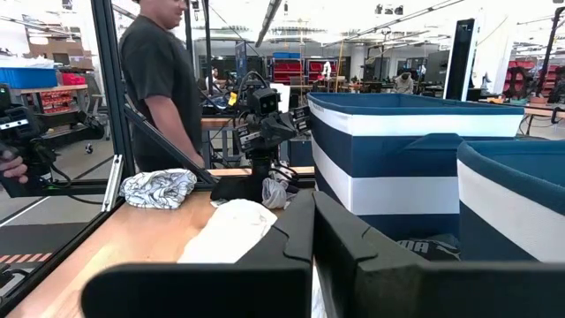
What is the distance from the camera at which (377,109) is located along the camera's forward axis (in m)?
0.386

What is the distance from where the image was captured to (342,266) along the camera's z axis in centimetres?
6.7

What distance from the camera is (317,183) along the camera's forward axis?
2.358ft

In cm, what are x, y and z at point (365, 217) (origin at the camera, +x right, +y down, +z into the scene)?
(13.3, 9.3, 45.0)

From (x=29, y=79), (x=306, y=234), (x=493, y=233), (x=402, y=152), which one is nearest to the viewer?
(x=306, y=234)

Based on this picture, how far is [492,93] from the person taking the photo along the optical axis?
375.5 cm

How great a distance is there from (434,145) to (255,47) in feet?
15.853

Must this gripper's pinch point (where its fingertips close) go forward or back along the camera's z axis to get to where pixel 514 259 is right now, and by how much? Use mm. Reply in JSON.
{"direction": "forward", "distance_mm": 35}

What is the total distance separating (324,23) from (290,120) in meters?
4.690

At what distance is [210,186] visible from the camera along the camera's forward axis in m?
0.801

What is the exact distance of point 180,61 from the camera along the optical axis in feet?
3.288

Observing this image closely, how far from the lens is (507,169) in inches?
5.41

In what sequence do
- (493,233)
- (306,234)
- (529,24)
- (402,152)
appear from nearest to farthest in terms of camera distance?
(306,234)
(493,233)
(402,152)
(529,24)

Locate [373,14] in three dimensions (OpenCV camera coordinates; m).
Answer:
(1.544, -2.390, 4.709)

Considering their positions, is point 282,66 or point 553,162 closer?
point 553,162

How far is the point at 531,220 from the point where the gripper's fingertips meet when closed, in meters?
0.102

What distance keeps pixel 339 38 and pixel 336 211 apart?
208.16 inches

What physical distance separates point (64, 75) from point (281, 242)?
4.909 metres

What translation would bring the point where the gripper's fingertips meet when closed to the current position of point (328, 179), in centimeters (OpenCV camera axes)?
(8.5, 2.3, 45.9)

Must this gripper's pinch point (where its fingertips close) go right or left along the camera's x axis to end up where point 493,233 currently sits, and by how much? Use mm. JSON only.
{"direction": "right", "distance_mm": 109}

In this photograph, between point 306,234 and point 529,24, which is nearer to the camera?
point 306,234

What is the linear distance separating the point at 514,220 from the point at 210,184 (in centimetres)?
73.5

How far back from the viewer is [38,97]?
11.482 feet

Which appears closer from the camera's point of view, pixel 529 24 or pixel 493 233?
pixel 493 233

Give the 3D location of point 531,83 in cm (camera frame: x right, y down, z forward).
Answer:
(332.2, -100.0, 375.5)

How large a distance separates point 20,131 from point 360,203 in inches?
31.80

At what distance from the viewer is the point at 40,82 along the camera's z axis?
130.85 inches
